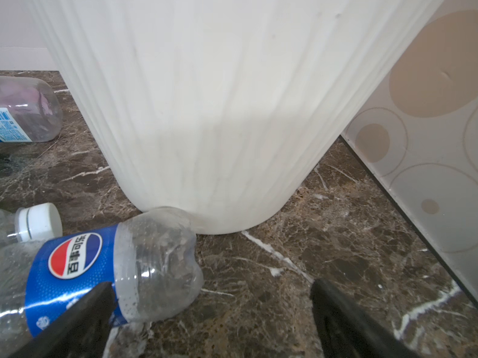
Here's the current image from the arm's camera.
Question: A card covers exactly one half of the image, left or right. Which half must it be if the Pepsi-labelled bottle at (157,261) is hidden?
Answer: Left.

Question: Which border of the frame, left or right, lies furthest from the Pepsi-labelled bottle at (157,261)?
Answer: Right.

